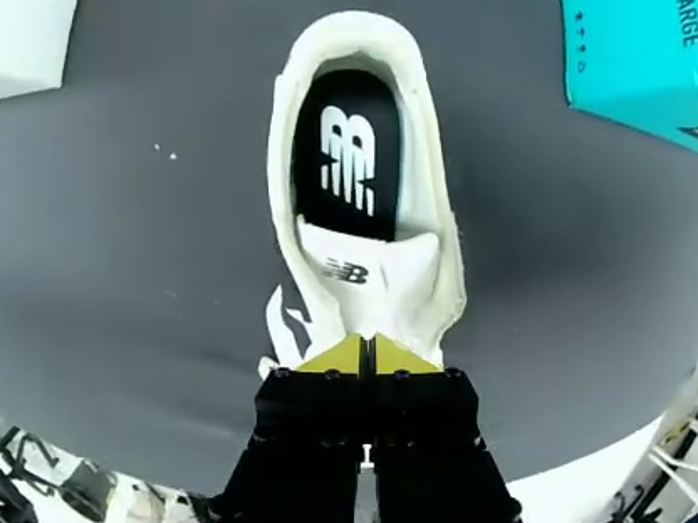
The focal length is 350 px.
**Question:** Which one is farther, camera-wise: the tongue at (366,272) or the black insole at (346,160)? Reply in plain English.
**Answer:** Looks like the black insole.

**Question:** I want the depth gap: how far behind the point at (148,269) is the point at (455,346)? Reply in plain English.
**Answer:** I'd say 36mm.

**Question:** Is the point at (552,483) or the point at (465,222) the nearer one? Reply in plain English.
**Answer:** The nearer one is the point at (465,222).

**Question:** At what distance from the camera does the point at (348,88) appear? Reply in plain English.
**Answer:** The point at (348,88) sits about 173mm away.

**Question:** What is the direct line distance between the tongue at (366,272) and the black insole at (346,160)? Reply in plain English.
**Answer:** Estimated: 76mm.

